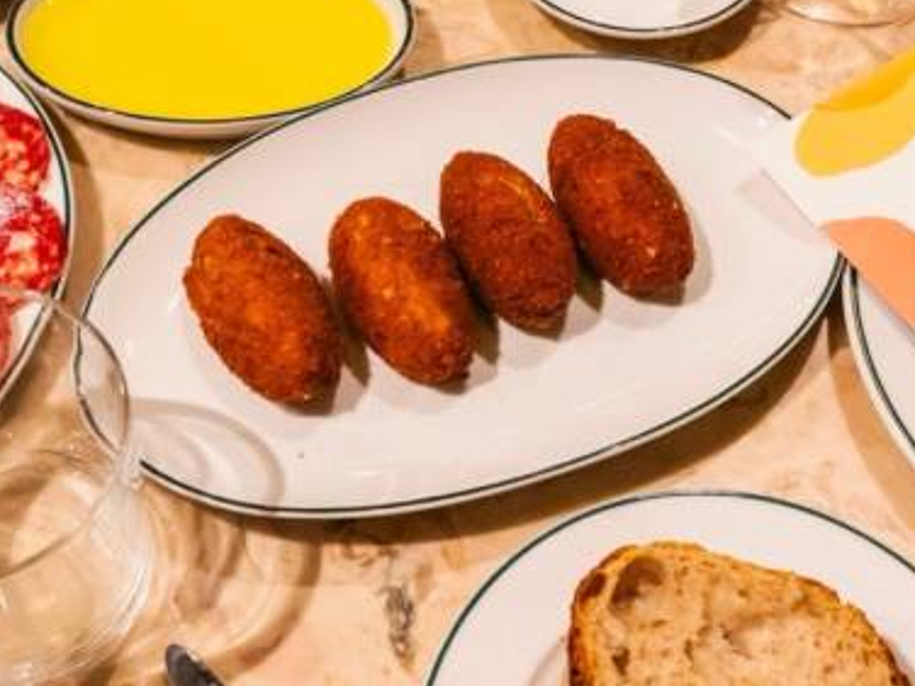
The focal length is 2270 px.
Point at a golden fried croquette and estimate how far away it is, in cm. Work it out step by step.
Location: (264, 312)
Endpoints: (208, 225), (320, 397)
Span in pixels = sqrt((320 - 208)^2 + (397 - 225)^2) = 205 px
True span: about 7.3 cm
Distance = focal length * true span / span in pixels = 2270 * 7.3 / 205 = 80.8 cm
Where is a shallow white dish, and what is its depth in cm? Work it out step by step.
Location: (524, 378)
Endpoints: (137, 378), (801, 217)
Span in pixels = sqrt((801 - 137)^2 + (378 - 217)^2) = 683 px
True span: about 24.9 cm
Distance = focal length * true span / span in pixels = 2270 * 24.9 / 683 = 82.8 cm
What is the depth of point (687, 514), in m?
0.759
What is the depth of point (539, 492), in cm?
80.0
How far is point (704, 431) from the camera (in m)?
0.816
